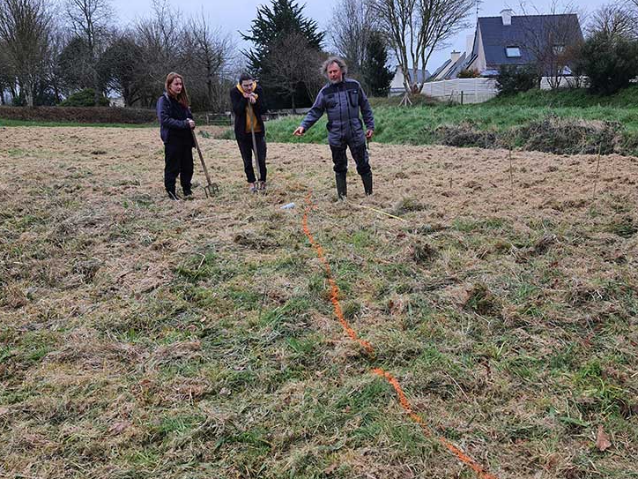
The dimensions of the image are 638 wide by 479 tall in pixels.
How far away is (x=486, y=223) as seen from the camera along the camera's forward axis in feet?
14.1

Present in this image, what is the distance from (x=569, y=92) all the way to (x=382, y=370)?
18941 mm

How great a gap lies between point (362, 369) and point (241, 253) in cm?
190

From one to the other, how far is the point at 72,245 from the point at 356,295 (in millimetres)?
2616

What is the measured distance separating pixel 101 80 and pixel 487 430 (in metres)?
37.2

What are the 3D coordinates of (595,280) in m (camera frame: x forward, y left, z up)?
(2.99, -1.79, -0.27)

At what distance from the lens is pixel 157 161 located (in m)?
9.95

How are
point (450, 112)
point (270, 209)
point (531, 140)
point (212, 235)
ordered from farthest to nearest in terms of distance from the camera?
point (450, 112)
point (531, 140)
point (270, 209)
point (212, 235)

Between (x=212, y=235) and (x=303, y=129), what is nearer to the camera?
(x=212, y=235)

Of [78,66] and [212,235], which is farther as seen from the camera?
[78,66]

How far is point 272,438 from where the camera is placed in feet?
6.44

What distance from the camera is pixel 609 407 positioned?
2003 millimetres

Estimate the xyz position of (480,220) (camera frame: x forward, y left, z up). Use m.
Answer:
(4.37, -1.51, 0.18)

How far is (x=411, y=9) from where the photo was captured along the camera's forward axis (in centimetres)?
2694

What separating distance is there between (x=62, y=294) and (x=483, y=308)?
2.89 meters

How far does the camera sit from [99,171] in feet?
26.0

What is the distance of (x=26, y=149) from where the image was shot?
11460 mm

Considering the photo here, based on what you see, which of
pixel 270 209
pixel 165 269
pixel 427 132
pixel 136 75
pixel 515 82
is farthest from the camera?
pixel 136 75

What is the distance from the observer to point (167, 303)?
3.17m

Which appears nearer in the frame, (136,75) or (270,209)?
(270,209)

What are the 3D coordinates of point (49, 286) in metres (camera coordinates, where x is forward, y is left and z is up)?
(3.60, 1.99, -0.35)

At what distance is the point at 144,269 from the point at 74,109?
28764 millimetres

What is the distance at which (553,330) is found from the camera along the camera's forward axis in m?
2.60
